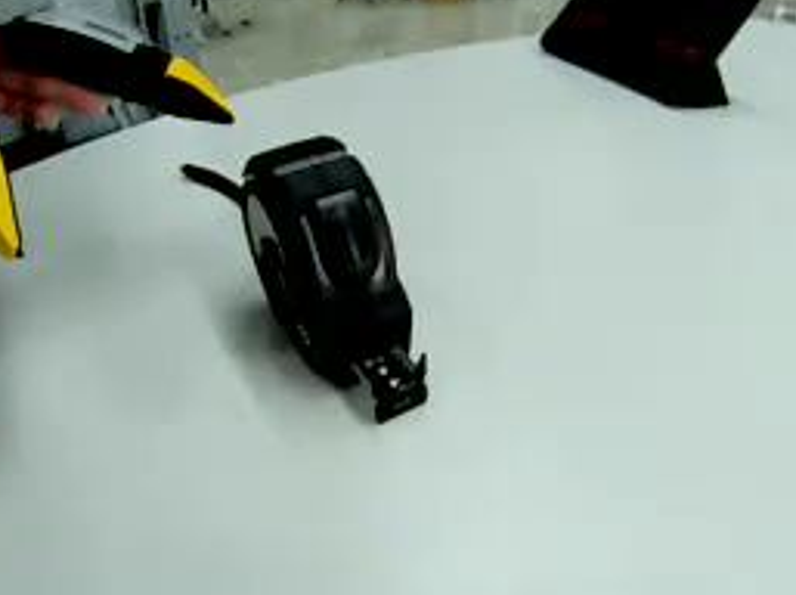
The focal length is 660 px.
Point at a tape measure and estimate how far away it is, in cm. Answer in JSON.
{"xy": [339, 255], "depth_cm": 23.9}
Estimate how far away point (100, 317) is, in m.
0.316
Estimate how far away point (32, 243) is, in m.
0.392
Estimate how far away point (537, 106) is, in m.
0.514
